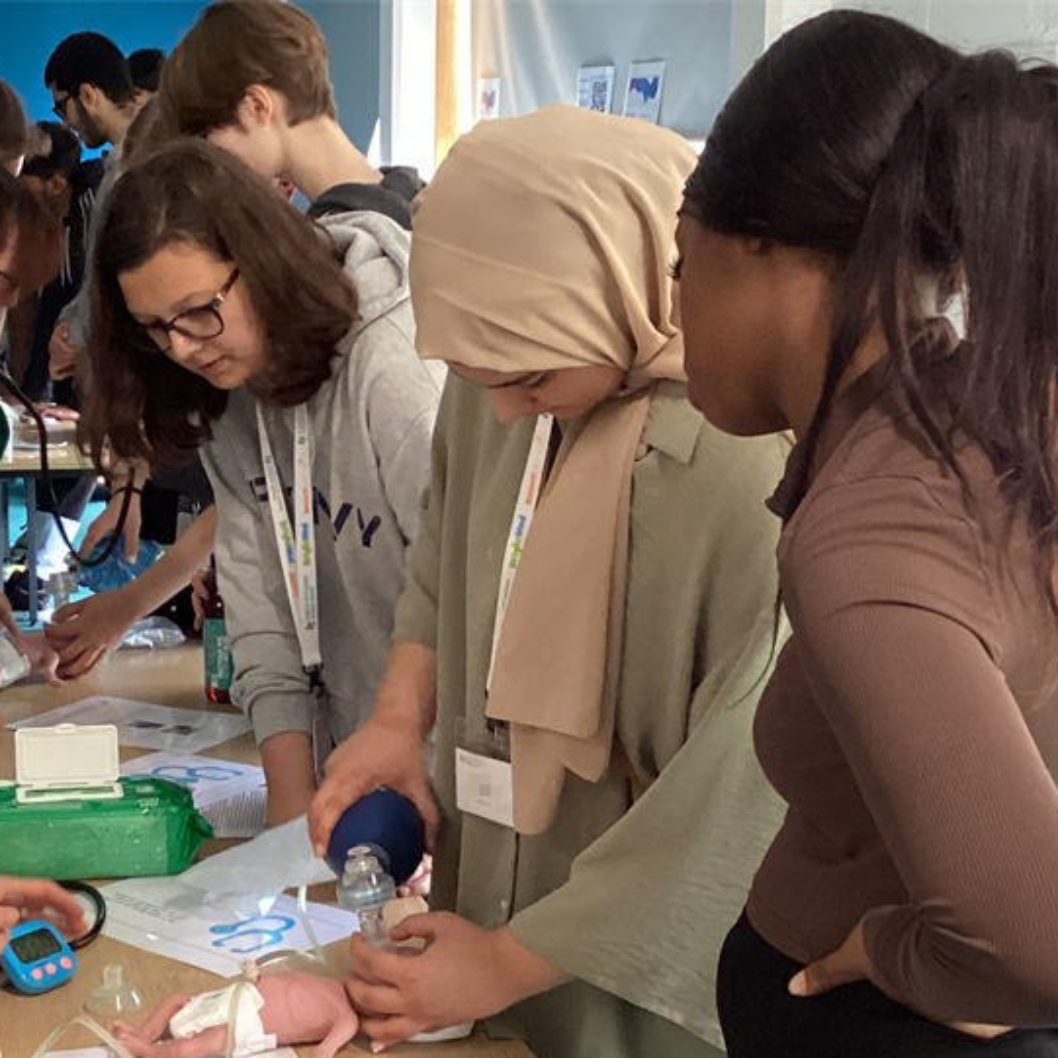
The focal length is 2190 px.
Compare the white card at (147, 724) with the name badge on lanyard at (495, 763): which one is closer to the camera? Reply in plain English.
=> Comparing the white card at (147, 724) and the name badge on lanyard at (495, 763), the smaller distance from the camera belongs to the name badge on lanyard.
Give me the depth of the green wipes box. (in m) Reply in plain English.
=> Seen from the camera, the green wipes box lies at a depth of 1.96 m.
